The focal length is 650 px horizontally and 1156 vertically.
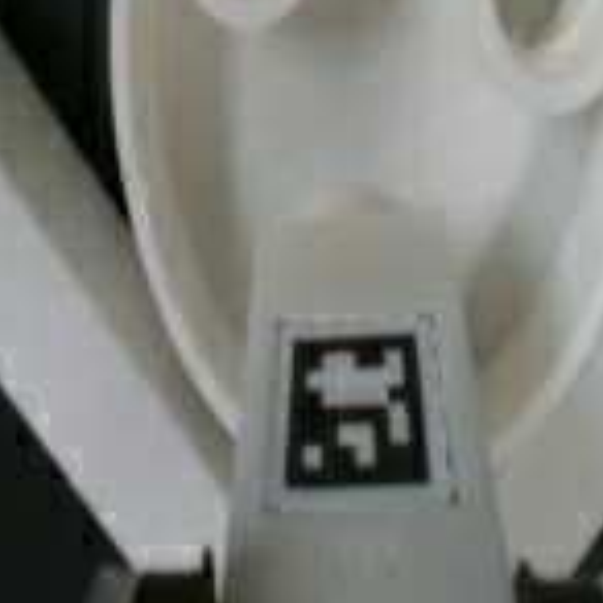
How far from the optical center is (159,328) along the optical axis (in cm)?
14.5

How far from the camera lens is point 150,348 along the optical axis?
0.140 meters

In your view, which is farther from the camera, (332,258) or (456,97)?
(456,97)

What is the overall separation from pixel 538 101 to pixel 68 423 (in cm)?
10.2

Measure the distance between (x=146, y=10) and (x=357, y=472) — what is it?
0.078 metres

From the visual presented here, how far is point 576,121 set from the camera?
140 millimetres

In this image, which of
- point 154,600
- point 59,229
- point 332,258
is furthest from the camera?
point 59,229

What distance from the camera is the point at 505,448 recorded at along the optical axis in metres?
0.136

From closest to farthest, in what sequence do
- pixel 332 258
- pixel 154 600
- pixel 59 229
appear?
pixel 154 600 → pixel 332 258 → pixel 59 229

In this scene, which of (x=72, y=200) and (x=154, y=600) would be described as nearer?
(x=154, y=600)

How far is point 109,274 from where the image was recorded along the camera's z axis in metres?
0.142

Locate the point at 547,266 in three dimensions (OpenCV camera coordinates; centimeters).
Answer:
(5.6, -0.4, 14.7)

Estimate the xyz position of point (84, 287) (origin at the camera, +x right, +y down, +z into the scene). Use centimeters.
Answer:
(-4.4, -0.2, 13.3)

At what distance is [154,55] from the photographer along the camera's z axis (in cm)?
13.7

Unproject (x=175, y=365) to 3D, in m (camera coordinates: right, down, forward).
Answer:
(-0.027, 0.008, 0.141)

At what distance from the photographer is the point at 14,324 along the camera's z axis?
0.133m

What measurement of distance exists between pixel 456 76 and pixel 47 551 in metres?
0.125

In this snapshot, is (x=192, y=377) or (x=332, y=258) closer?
(x=332, y=258)

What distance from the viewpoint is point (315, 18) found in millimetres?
143

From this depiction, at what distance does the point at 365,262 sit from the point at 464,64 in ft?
0.187

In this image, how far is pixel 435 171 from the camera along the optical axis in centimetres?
14.8

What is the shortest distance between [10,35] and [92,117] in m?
0.021
